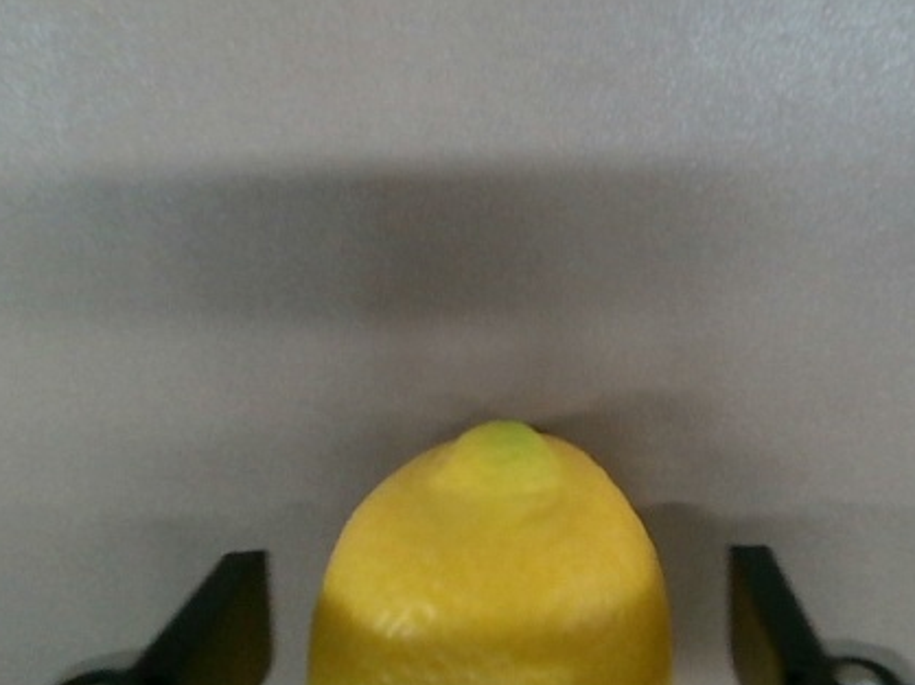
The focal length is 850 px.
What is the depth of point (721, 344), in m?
0.162
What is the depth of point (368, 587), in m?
0.130
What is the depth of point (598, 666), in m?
0.127
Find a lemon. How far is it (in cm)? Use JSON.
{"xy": [493, 624], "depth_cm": 12.4}
